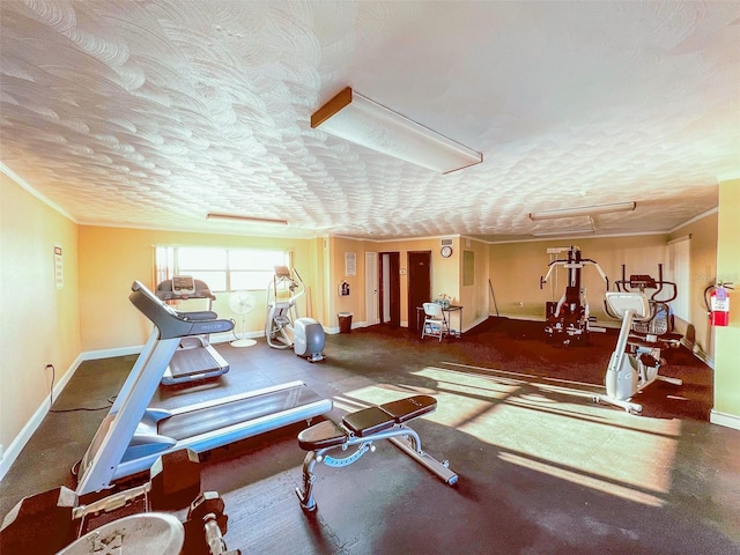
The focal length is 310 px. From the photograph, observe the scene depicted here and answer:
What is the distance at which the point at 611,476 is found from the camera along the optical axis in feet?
7.48

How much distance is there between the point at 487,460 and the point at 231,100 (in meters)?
3.03

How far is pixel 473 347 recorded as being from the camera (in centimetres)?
612

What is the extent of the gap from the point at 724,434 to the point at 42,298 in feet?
22.6

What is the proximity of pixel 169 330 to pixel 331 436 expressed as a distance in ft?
4.66

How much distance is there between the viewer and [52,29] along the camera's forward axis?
105 centimetres

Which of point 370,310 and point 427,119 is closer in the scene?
point 427,119

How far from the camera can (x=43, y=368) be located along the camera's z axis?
131 inches

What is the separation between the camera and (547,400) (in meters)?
3.60

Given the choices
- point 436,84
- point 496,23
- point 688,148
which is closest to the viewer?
point 496,23

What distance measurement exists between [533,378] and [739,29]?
4108 mm

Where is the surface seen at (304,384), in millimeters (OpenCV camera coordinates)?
(-788, 1290, 3732)

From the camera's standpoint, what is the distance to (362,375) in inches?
178

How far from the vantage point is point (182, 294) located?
15.3ft

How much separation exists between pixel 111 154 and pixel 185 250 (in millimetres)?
4396

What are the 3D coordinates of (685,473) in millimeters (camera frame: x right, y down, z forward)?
(2334, 1452, 2293)

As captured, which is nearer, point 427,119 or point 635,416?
point 427,119

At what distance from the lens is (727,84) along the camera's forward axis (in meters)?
1.40

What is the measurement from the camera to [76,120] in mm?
1735

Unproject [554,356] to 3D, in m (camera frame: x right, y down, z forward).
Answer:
(3.23, 1.39, 5.43)

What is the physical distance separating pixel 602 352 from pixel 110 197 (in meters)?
7.94

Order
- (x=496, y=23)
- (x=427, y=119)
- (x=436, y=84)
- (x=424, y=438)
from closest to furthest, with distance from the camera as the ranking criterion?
(x=496, y=23)
(x=436, y=84)
(x=427, y=119)
(x=424, y=438)

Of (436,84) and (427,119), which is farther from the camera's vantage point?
(427,119)
